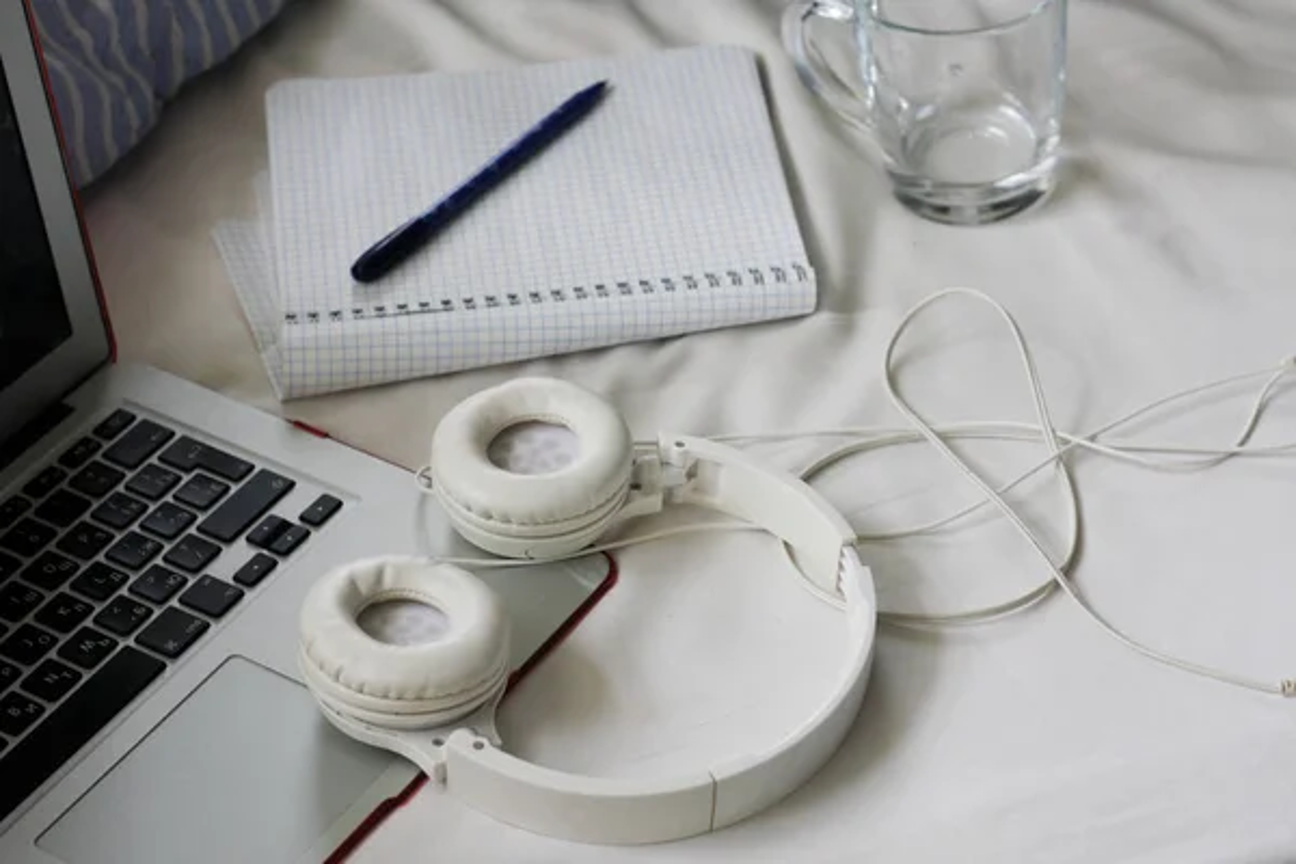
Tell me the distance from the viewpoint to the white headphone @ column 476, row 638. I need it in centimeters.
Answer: 83.3 cm.
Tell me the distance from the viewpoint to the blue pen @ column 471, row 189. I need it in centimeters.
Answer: 103.5 cm.
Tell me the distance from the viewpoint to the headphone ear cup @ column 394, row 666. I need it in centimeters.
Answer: 82.4 cm.
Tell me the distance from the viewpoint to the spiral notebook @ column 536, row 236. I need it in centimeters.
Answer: 102.1 cm.
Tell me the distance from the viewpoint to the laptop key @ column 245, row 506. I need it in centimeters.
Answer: 91.2 cm.
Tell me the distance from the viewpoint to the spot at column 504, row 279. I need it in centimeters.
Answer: 100.2 cm.
